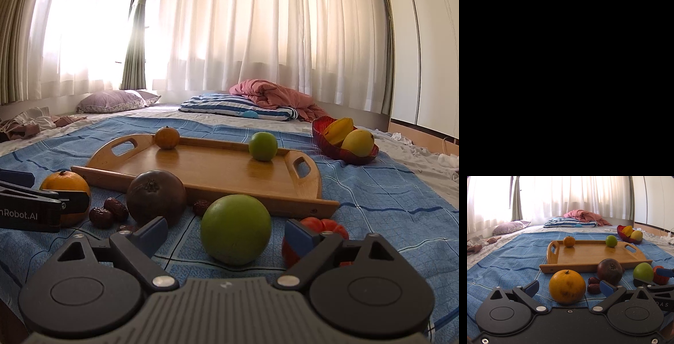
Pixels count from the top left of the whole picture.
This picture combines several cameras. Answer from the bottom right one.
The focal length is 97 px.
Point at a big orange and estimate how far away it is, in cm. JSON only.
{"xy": [567, 287], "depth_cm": 14.3}
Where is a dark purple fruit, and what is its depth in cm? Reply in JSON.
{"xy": [610, 271], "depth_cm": 19.8}
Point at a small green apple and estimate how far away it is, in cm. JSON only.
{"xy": [611, 241], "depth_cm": 42.0}
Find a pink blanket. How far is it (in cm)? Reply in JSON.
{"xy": [583, 216], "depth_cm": 118.9}
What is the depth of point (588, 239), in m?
0.577
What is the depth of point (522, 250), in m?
0.419
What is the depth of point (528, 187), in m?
1.364
